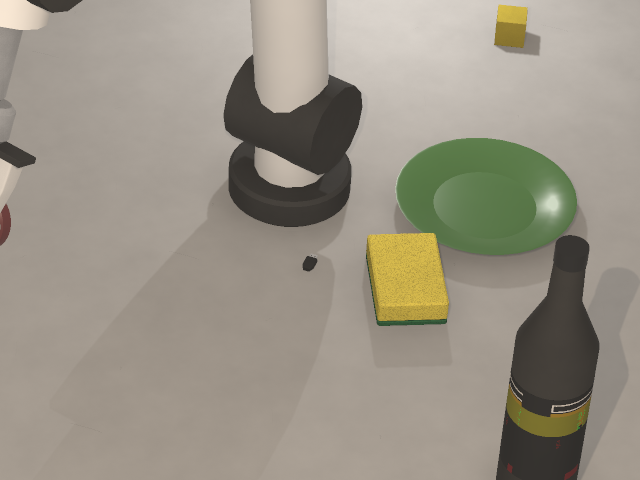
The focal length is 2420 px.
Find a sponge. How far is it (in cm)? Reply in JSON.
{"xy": [406, 279], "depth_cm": 246.9}
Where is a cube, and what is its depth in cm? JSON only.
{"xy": [511, 26], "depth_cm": 281.1}
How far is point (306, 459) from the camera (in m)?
2.312
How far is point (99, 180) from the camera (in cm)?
261.0
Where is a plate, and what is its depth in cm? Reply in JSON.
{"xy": [486, 196], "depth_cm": 261.5}
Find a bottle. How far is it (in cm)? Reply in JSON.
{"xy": [551, 377], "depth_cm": 215.7}
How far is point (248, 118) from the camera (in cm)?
251.6
